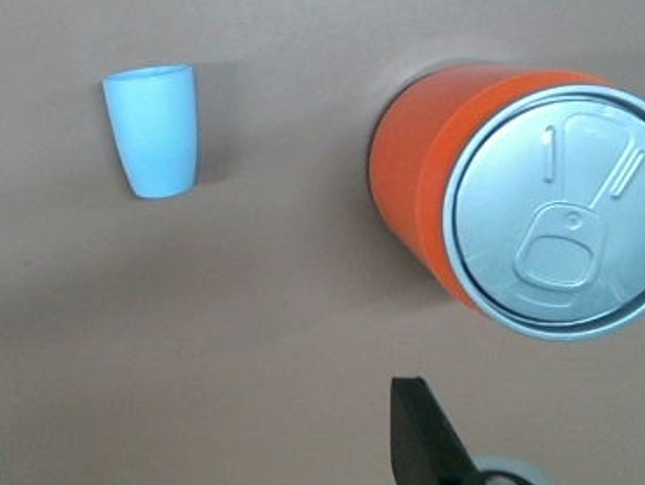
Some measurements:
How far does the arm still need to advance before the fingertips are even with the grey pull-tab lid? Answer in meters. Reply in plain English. Estimated 0.258 m.
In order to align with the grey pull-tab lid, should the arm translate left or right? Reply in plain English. right
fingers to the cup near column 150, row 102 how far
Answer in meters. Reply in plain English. 0.408 m, roughly.
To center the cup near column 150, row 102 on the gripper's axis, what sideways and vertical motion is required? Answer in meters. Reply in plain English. It's 0.057 m left and 0.048 m up.
